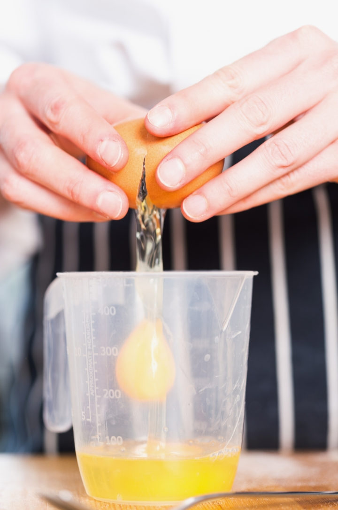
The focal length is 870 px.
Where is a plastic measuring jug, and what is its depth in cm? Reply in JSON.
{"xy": [149, 379], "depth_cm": 38.4}
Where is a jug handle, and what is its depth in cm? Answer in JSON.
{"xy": [55, 362], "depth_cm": 44.3}
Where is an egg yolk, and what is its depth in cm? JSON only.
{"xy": [146, 363], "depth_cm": 38.5}
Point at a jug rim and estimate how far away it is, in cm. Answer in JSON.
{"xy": [155, 274], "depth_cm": 37.5}
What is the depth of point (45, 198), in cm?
46.5
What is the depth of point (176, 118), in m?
0.397
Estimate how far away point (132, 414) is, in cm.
38.9
